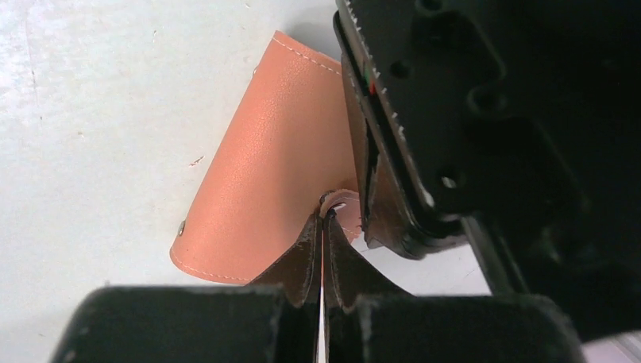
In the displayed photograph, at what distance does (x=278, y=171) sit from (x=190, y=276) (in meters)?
0.082

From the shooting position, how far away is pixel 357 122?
0.089m

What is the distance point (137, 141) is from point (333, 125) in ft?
0.245

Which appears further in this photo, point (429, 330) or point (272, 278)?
point (272, 278)

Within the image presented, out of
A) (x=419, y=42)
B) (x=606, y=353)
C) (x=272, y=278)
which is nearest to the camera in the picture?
(x=419, y=42)

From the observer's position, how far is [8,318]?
15.4 centimetres

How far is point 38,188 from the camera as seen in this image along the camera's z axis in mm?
127

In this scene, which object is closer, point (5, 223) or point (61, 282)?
point (5, 223)

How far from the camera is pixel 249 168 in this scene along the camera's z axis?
134 mm

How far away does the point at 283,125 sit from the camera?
0.128 metres

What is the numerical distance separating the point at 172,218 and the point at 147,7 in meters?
0.086

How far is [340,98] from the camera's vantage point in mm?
127

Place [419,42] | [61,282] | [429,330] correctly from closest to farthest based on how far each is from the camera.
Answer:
1. [429,330]
2. [419,42]
3. [61,282]

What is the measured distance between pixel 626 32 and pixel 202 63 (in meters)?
0.116

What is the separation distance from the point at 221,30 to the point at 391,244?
9.1 centimetres

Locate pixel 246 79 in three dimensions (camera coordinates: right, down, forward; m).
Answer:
(-0.028, -0.038, 0.130)

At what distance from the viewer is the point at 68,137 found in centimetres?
12.1

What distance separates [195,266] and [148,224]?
29 millimetres

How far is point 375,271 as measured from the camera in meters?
0.086

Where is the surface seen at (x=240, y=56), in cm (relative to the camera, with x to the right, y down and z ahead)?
(-2.9, -4.5, 12.4)

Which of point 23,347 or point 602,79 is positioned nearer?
point 602,79

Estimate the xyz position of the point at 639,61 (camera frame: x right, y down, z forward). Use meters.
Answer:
(0.039, -0.015, 0.041)

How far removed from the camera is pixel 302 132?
132 mm
